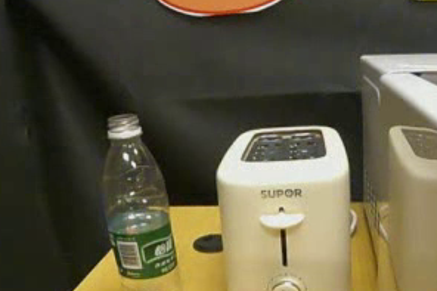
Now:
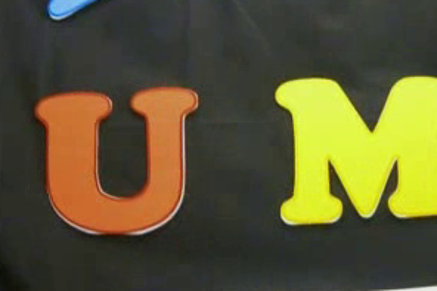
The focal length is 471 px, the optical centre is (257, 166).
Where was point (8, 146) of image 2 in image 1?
out of view
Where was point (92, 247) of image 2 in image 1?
[195, 34]
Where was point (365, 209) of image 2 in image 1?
out of view
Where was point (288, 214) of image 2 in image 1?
out of view
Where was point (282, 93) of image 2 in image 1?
out of view
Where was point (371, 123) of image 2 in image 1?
out of view
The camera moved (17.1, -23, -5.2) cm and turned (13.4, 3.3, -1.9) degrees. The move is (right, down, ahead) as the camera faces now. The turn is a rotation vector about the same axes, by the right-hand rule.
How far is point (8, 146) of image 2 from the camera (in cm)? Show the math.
Same point in image 1: out of view, so can't triangulate
Estimated depth ~ 80.2 cm
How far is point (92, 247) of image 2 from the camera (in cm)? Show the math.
Same point in image 1: (195, 34)
Lens distortion: too large to triangulate
Estimated depth ~ 81.1 cm
